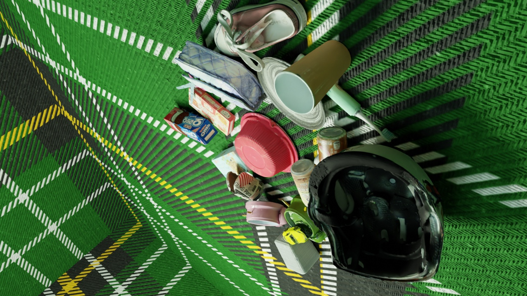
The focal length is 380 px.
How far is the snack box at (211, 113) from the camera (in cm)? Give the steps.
Opposite edges: (189, 89), (233, 127)
Real size: about 16.2 cm
Apparent size = sqrt((233 - 189)^2 + (127 - 89)^2) = 58 px
Distance = focal length * real size / apparent size = 380 * 16.2 / 58 = 106.1 cm
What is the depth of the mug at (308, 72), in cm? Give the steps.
Opposite edges: (281, 101), (350, 54)
Real size: about 13.4 cm
Apparent size = sqrt((350 - 281)^2 + (101 - 54)^2) = 83 px
Distance = focal length * real size / apparent size = 380 * 13.4 / 83 = 61.3 cm
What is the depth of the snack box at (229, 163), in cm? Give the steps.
Opposite edges: (232, 146), (252, 175)
Real size: about 10.4 cm
Apparent size = sqrt((252 - 232)^2 + (175 - 146)^2) = 35 px
Distance = focal length * real size / apparent size = 380 * 10.4 / 35 = 112.9 cm
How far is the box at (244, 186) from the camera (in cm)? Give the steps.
Opposite edges: (226, 176), (262, 194)
Real size: about 11.6 cm
Apparent size = sqrt((262 - 226)^2 + (194 - 176)^2) = 40 px
Distance = focal length * real size / apparent size = 380 * 11.6 / 40 = 110.2 cm
